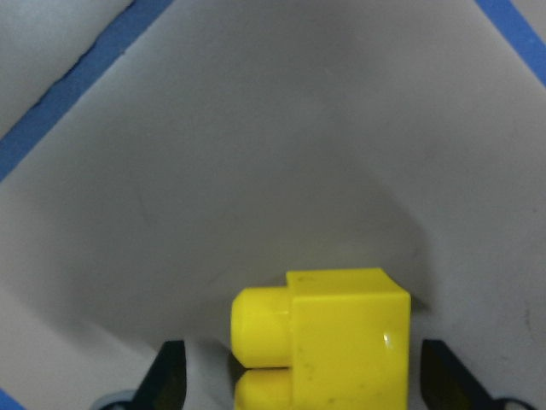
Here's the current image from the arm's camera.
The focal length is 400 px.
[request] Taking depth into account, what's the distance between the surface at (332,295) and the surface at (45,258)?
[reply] The distance is about 106 millimeters.
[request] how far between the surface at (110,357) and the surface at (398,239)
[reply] I get 121 millimeters.
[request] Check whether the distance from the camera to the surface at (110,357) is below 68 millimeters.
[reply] no
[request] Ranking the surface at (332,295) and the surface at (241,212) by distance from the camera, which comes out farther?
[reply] Looks like the surface at (241,212).
